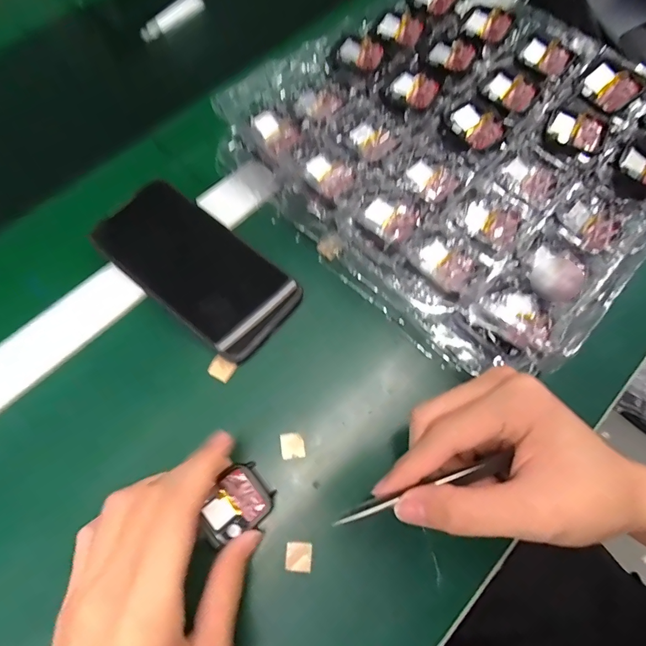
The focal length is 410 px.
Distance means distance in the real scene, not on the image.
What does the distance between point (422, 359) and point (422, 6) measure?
31.7 centimetres

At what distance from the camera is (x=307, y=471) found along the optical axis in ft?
0.874

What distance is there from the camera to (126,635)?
17.0 centimetres

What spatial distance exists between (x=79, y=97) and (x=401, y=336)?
77.2cm

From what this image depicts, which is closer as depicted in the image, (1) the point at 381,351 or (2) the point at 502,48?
(1) the point at 381,351

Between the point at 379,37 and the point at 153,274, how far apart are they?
0.894ft

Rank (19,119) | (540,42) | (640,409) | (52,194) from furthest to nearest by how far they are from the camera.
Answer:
(640,409), (52,194), (19,119), (540,42)

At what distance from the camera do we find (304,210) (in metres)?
0.306

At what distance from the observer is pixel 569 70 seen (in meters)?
0.334

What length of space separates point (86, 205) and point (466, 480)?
889 millimetres

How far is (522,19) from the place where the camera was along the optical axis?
34.1 centimetres

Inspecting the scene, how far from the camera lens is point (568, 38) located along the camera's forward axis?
0.337m

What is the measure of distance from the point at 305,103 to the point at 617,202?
0.239 m

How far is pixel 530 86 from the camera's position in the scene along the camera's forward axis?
1.043 ft

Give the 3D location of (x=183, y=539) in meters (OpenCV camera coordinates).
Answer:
(-0.065, 0.100, 0.191)

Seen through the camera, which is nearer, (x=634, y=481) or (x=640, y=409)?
(x=634, y=481)

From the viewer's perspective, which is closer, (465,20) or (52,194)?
(465,20)

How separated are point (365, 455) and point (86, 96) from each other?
31.98 inches

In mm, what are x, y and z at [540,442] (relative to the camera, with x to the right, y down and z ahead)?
(109, 60, 205)

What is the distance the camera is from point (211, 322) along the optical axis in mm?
295

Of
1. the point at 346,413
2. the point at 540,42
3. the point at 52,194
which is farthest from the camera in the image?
the point at 52,194

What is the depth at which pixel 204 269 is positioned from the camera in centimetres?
30.3

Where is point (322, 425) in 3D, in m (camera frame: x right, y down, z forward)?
(-0.001, 0.070, 0.279)
